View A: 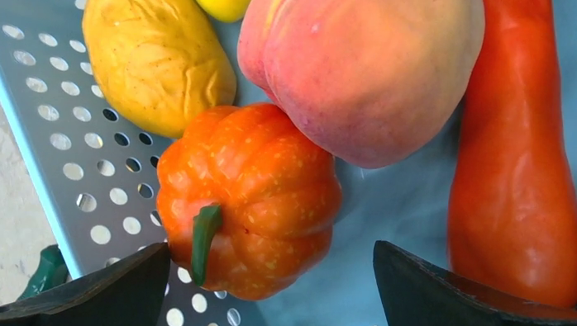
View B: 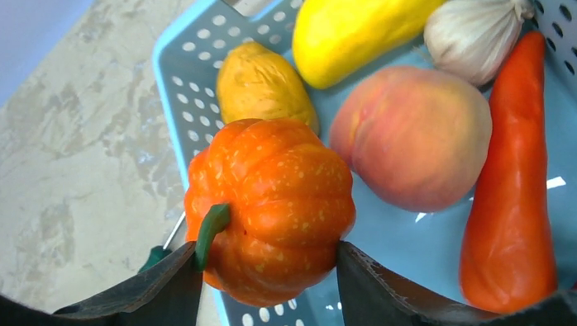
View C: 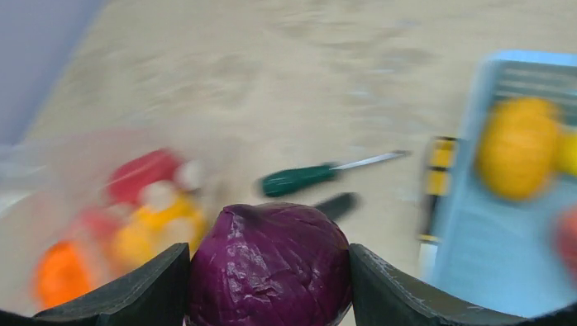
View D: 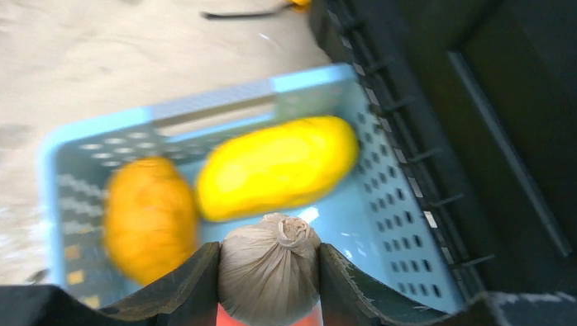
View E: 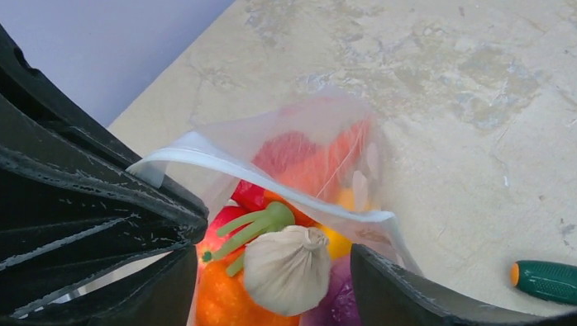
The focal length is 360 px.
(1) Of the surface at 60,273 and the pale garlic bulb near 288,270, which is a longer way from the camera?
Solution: pale garlic bulb near 288,270
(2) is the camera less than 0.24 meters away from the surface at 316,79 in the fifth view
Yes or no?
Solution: no
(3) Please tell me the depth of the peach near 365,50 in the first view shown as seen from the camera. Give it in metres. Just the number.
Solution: 0.090
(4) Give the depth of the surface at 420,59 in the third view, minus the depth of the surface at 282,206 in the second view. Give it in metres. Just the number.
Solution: 0.293
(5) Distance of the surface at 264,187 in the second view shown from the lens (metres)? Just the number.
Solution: 0.119
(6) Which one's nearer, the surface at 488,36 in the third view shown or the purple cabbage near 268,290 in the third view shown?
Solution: purple cabbage near 268,290 in the third view shown
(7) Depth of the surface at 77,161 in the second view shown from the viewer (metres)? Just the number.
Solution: 0.421
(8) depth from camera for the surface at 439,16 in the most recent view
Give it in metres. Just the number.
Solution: 0.392
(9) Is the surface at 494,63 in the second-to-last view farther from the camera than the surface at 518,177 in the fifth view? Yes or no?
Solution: no
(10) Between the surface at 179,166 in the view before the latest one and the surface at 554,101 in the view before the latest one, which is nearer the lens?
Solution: surface at 554,101 in the view before the latest one
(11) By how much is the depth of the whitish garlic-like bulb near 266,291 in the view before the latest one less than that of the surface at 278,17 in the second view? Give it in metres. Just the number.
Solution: 0.111
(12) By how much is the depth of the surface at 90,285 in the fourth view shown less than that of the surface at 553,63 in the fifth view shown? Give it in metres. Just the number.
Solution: 0.122
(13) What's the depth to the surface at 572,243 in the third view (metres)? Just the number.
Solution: 0.262
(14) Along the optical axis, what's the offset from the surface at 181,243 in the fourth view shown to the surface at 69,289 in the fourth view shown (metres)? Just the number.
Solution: -0.044
